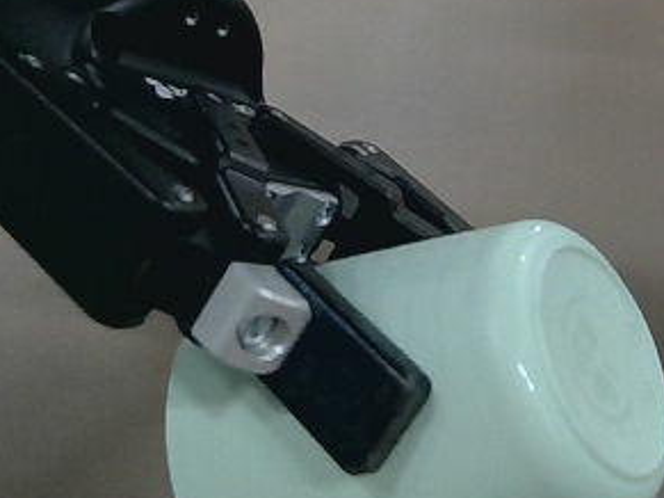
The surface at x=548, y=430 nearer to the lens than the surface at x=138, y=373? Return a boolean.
true
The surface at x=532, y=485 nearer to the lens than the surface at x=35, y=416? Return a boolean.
true
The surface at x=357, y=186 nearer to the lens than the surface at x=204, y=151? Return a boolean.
false
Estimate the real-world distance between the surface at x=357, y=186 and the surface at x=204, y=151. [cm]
~4.9 cm
